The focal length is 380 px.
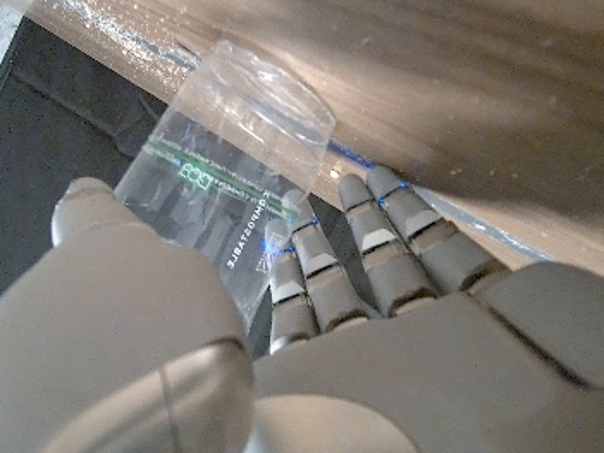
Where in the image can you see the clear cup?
[226,190]

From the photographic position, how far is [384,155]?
162mm

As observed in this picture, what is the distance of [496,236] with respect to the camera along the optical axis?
0.176m

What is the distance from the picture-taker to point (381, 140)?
0.149m

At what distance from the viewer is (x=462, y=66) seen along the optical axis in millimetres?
81

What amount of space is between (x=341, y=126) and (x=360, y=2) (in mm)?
80

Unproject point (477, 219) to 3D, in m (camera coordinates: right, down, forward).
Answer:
(0.075, -0.003, 0.169)

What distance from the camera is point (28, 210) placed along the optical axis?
0.683m

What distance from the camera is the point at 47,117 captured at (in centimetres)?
70.8

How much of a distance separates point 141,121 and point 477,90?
0.626 m

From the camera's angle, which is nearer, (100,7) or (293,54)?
(293,54)

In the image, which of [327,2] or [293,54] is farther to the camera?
[293,54]

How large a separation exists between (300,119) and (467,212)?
0.273ft

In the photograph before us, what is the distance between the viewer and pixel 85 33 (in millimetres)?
404

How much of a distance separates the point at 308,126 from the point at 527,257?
11.5 cm

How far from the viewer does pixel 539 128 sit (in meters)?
0.085

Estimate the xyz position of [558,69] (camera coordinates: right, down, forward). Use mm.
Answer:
(43, -24, 67)

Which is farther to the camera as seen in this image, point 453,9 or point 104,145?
point 104,145
